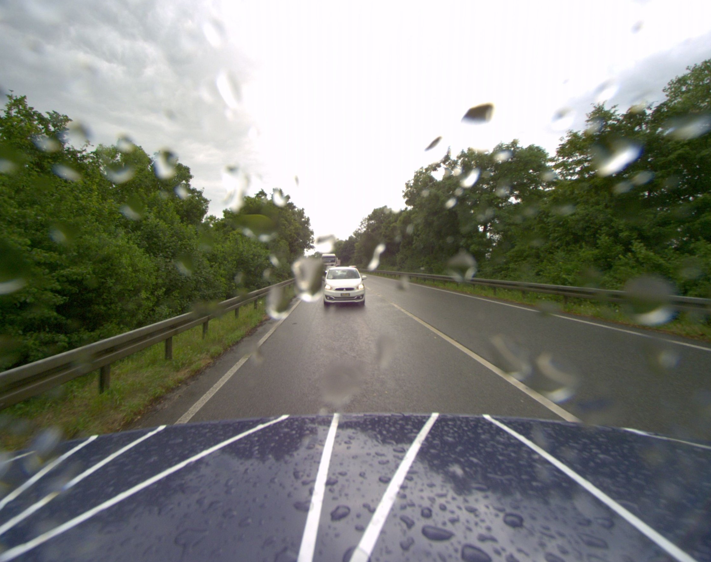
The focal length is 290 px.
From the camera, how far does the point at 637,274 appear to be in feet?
29.8

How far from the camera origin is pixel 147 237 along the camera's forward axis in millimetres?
8596

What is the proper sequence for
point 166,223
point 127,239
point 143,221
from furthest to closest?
point 166,223, point 143,221, point 127,239

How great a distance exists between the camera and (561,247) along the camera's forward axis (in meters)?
14.4

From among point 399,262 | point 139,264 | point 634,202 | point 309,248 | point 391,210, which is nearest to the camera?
point 139,264

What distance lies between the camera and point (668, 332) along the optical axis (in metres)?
6.76

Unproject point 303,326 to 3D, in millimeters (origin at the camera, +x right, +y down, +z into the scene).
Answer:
(-1531, 1287, 8254)

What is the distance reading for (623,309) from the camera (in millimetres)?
7756

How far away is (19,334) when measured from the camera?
13.9 feet

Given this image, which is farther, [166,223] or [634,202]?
[634,202]

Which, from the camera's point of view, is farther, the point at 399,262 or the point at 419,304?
the point at 399,262

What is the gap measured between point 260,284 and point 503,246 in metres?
15.8

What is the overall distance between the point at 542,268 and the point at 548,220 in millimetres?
3388

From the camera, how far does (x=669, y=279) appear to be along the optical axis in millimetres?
8424

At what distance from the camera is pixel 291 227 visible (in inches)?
1211

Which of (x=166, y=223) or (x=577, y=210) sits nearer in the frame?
(x=166, y=223)

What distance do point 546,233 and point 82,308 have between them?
1829 centimetres

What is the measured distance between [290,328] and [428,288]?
41.7 ft

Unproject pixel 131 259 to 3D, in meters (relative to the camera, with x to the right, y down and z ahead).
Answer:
(-5.41, -0.51, 6.63)

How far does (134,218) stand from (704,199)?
57.8 ft

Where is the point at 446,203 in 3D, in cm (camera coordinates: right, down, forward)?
(603, -523, 1990)

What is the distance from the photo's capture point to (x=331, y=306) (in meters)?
11.5

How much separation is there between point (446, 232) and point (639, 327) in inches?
717
